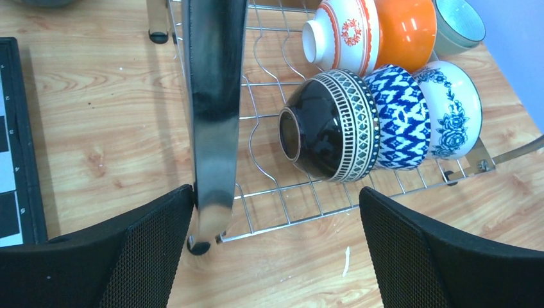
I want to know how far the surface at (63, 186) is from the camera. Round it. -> 26 cm
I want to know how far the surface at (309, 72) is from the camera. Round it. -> 41 cm
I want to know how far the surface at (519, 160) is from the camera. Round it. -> 50 cm
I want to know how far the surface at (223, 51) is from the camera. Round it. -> 9 cm
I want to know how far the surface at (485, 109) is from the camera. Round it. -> 53 cm
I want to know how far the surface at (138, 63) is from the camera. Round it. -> 33 cm
